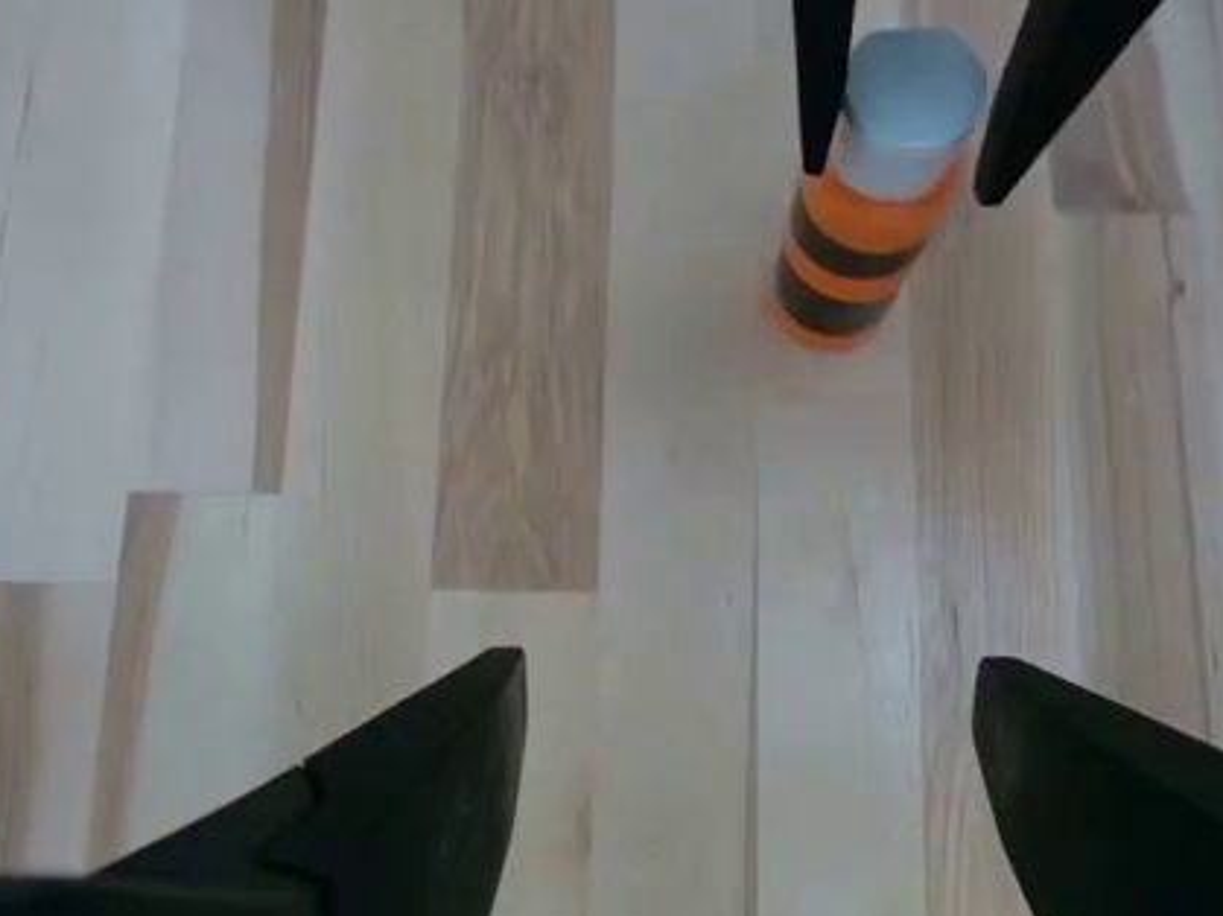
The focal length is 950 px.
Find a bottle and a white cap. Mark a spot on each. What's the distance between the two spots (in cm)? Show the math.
Bottle: pixel (871, 208), depth ~ 19.3 cm
White cap: pixel (915, 71), depth ~ 17.6 cm
Gap across the image ~ 2.0 cm
Depth gap = 19.3 - 17.6 = 1.7 cm
Total distance = sqrt(gap across the image**2 + depth gap**2) = sqrt(2.0**2 + 1.7**2) = 2.6 cm
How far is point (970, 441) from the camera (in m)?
0.267
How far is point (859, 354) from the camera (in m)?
0.271
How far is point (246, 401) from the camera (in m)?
0.270
